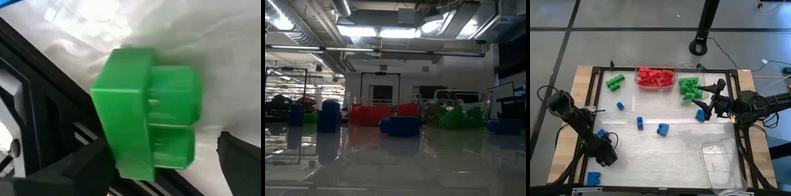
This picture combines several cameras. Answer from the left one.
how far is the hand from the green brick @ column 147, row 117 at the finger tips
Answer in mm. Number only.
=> 38
